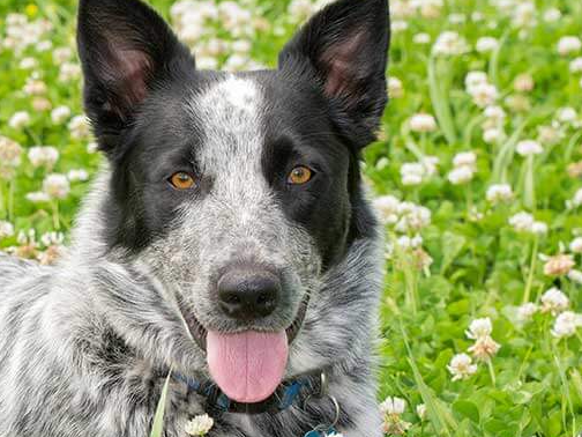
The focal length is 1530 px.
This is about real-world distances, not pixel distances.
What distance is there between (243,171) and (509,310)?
2412 millimetres

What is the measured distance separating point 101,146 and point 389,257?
2.21m

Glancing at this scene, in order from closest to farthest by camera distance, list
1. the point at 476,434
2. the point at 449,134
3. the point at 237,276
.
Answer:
the point at 237,276
the point at 476,434
the point at 449,134

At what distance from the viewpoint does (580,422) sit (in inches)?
237

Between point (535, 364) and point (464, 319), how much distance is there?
514 mm

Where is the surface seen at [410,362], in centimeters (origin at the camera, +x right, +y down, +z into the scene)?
(44, 53, 568)

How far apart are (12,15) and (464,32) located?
3.25m

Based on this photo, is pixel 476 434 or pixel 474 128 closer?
pixel 476 434

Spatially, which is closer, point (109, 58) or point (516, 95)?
point (109, 58)

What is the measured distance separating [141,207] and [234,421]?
791mm

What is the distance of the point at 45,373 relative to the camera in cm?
538

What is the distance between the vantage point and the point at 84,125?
8809 millimetres

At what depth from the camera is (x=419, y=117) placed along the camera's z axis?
8975 millimetres

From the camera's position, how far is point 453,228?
8.04 meters

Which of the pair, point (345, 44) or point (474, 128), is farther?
point (474, 128)

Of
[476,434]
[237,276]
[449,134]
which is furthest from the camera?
[449,134]

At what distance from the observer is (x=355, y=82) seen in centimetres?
558

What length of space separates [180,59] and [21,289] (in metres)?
1.26

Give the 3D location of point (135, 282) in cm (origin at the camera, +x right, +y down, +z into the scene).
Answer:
(-54, 22, 531)

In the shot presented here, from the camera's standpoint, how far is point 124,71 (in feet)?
17.8

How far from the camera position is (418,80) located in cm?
980

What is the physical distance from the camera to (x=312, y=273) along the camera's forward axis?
5.22 meters

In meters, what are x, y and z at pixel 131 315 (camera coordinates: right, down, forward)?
(-0.55, 0.33, 5.29)
